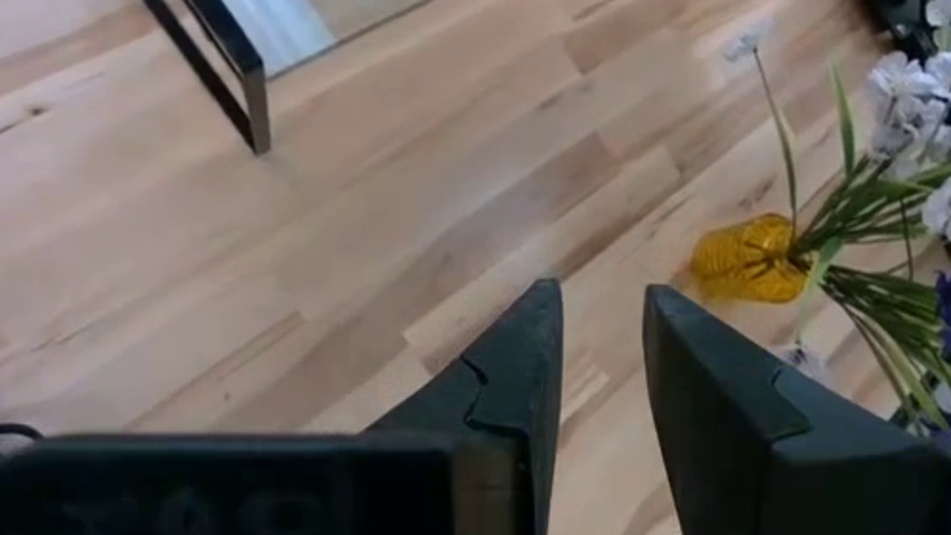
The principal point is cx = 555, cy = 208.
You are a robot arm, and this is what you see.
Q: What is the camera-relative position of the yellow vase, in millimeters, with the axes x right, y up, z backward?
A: (155, -50, -507)
